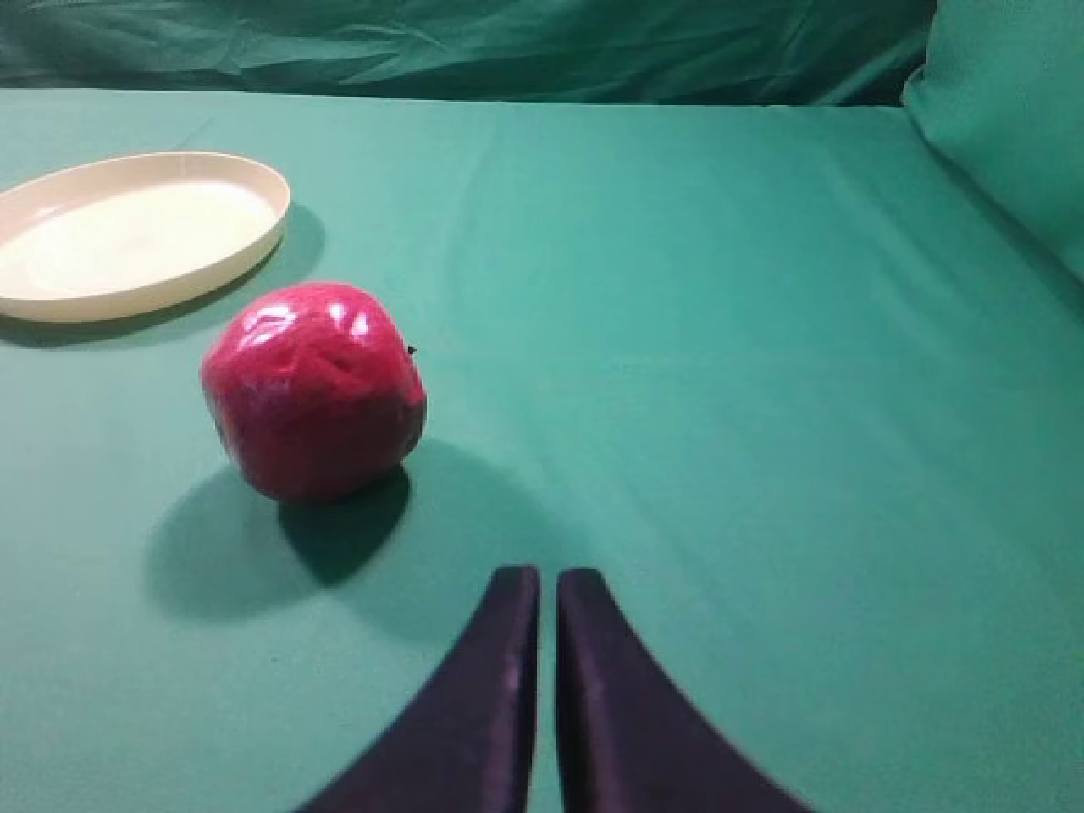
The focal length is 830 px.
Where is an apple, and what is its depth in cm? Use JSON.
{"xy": [314, 390], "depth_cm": 27.5}
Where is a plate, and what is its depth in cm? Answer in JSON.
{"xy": [138, 231], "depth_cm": 50.7}
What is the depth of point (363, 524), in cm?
31.7
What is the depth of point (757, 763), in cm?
23.9
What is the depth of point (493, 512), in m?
0.319
